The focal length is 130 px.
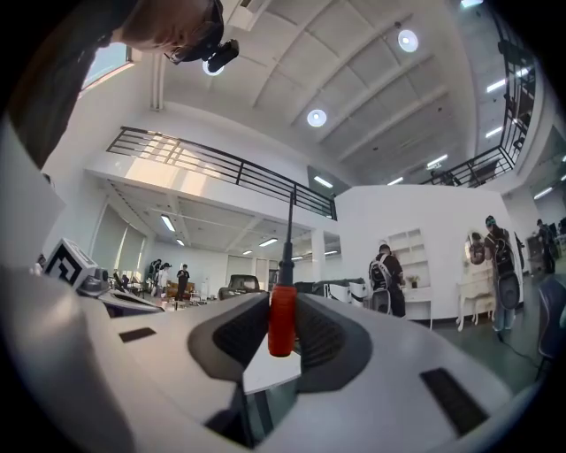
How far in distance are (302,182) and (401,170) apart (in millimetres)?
5548

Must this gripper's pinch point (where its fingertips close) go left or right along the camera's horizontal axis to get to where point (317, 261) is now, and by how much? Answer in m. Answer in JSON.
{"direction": "right", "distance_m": 0.788}

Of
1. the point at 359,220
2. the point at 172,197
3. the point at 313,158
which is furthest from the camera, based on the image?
the point at 313,158

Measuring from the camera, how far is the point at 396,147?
4.148m

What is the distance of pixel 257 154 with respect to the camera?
3463 mm

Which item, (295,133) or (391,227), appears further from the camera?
(295,133)

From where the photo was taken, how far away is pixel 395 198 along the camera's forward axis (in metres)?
2.553

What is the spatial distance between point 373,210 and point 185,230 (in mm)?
5948

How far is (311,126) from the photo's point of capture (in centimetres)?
436.2

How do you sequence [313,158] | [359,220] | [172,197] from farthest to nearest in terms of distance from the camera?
1. [313,158]
2. [359,220]
3. [172,197]

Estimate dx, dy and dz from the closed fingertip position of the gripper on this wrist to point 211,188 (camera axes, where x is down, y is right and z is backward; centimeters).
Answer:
(-77.5, -134.6, -211.9)

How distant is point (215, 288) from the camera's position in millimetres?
5621

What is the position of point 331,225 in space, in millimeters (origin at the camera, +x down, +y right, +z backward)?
(-57, 1349, -3782)

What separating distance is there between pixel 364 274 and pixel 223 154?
171.06 inches

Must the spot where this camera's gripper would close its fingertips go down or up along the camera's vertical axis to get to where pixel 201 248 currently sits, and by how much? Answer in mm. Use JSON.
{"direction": "down", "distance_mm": 970}

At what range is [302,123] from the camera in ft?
14.028

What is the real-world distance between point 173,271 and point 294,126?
26.379ft

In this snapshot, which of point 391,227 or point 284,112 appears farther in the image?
point 284,112

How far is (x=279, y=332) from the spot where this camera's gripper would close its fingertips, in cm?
5.3

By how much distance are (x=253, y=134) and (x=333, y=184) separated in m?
4.066

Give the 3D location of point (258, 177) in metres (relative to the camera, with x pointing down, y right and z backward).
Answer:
(-1.230, -0.654, -3.141)

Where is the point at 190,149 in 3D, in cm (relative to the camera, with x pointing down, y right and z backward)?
(-175.0, -211.8, -236.2)

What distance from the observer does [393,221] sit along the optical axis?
99.27 inches

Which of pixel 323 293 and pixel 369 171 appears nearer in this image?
pixel 323 293

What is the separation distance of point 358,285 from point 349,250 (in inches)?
42.43

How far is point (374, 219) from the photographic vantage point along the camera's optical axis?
9.657 feet

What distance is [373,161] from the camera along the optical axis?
16.819 ft
